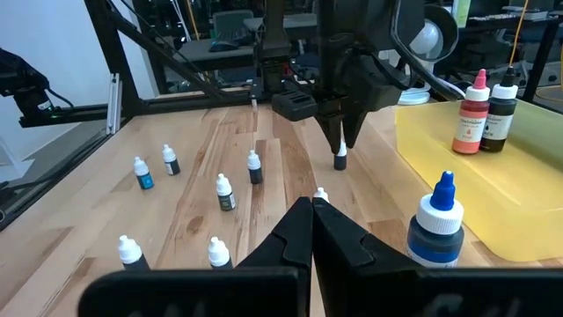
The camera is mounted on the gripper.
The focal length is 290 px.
Query: Does a 0.49 inches opening suffice to grasp the dropper bottle near (x=503, y=101) across its width?
Result: No
Query: How long do you think the dropper bottle near (x=503, y=101) is (inches)? Number only.
Result: 4.8
Query: Between the dropper bottle near (x=503, y=101) and the yellow tray near (x=508, y=180), how far is it (inches)? Number only.
Result: 4.3
